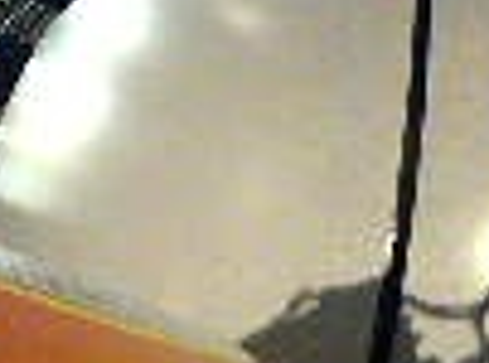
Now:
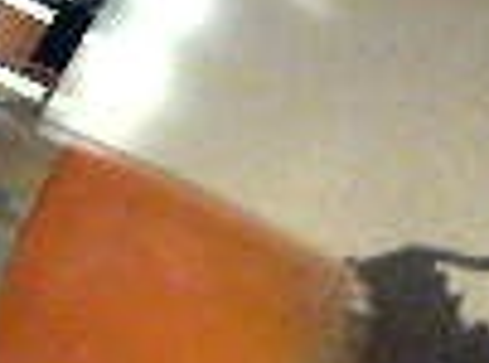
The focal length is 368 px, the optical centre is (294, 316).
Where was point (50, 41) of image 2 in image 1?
out of view
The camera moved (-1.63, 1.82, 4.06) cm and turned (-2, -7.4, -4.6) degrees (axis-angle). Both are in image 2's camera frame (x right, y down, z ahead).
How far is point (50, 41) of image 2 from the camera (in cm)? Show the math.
Match in image 1: out of view, so can't triangulate
Depth ≈ 161.3 cm
